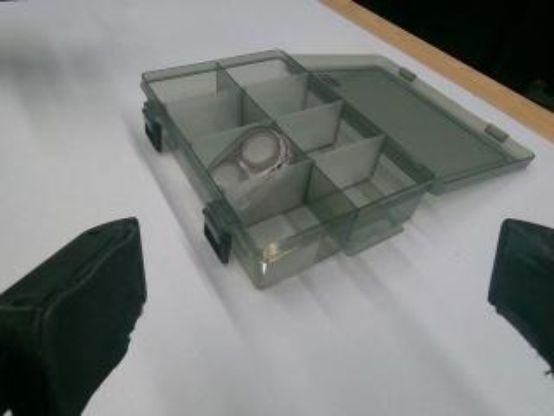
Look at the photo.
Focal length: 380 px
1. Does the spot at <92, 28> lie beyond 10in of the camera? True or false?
True.
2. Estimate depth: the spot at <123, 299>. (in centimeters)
8.1
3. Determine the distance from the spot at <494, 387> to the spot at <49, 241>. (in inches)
10.4
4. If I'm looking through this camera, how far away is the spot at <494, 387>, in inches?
7.5
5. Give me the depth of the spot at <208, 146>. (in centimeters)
24.7
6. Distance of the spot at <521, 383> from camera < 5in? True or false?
False.
